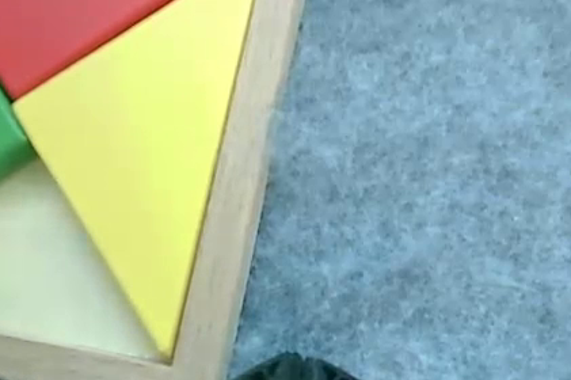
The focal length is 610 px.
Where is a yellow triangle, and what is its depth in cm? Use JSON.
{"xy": [125, 126], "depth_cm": 13.5}
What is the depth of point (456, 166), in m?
0.140
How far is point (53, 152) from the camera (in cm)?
13.5
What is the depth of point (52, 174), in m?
0.134
